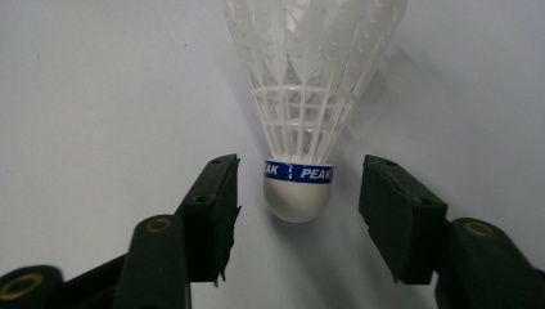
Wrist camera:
1. Can you see whether the spot at pixel <378, 182> or the spot at pixel <406, 119> is farther from the camera?
The spot at pixel <406, 119>
2. Which sits further from the lens, the spot at pixel <61, 151> or the spot at pixel <279, 66>?
The spot at pixel <61, 151>
3. how far is it the white plastic shuttlecock located at <298, 193> to the spot at pixel <459, 282>
50 millimetres
4. Is the spot at pixel <445, 138> at less than 160 millimetres from the camera? True or false?
True
5. Would the white plastic shuttlecock located at <298, 193> be more than 200 millimetres from the camera in this shot? True or false?
False
6. Could you work out the distance between the spot at pixel <61, 151> and the spot at pixel <378, 182>?
165 millimetres
